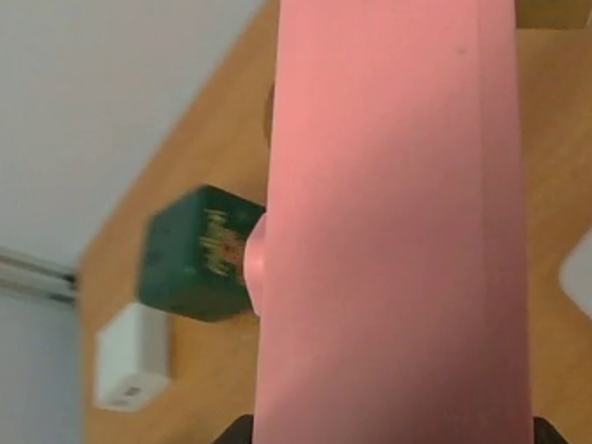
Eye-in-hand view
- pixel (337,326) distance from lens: 2.8in
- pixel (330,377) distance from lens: 2.7in
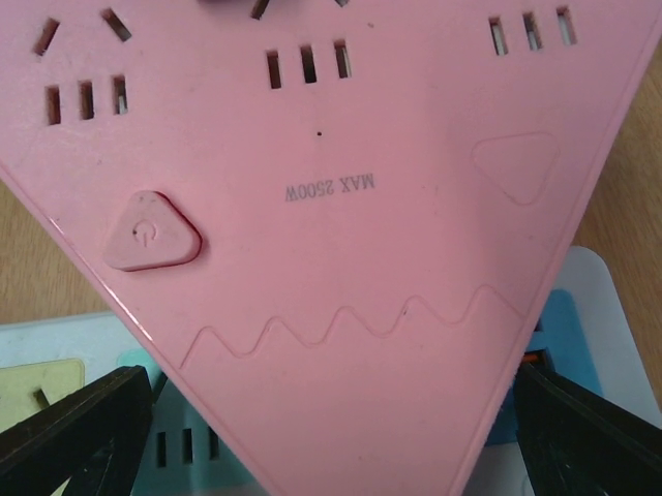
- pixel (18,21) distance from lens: 3.1in
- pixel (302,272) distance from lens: 2.9in
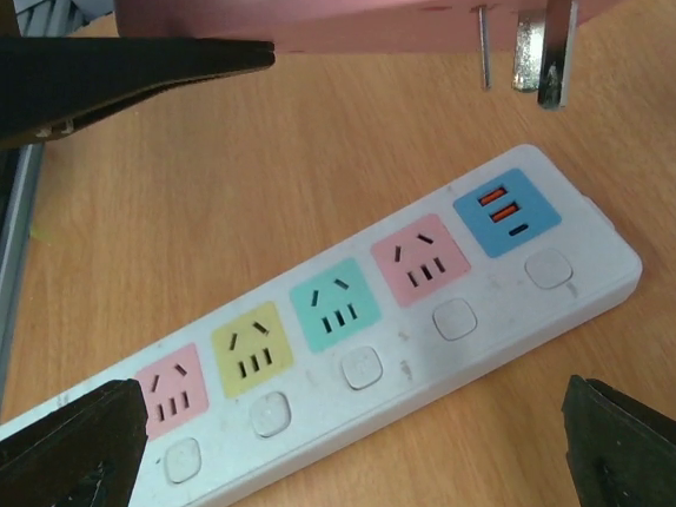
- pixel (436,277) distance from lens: 7.6in
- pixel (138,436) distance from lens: 3.8in
